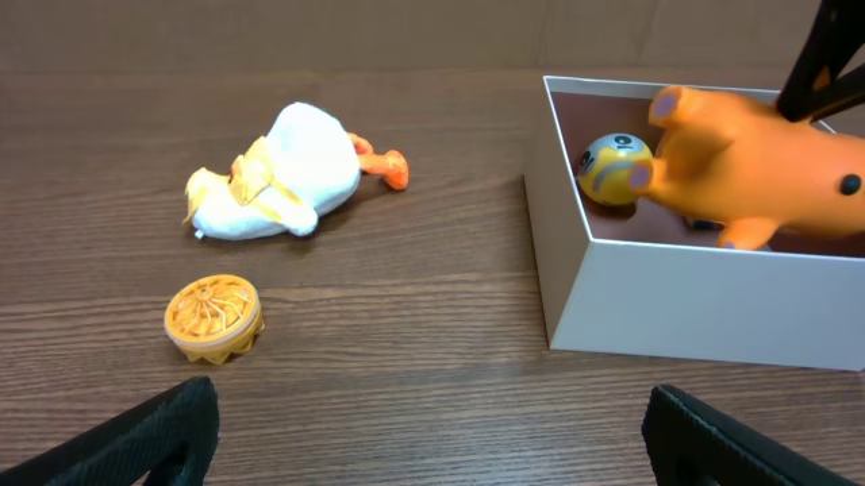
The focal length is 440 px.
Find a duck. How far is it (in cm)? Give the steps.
Pixel: (289, 181)
Edge pixels: (267, 134), (313, 229)
Apparent size = √((313 - 267)² + (229 - 134)²) = 106 px
Physical size ≈ 7.6 cm
Distance from the camera = focal length × physical size / apparent size = 440 × 7.6 / 106 = 31.5 cm
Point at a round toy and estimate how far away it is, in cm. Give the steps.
Pixel: (616, 149)
Edge pixels: (600, 203), (624, 134)
Apparent size = √((624 - 600)² + (203 - 134)²) = 73 px
Physical size ≈ 5.6 cm
Distance from the camera = focal length × physical size / apparent size = 440 × 5.6 / 73 = 33.8 cm
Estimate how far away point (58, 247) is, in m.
0.319
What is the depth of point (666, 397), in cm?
8.7
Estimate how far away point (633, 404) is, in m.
0.245
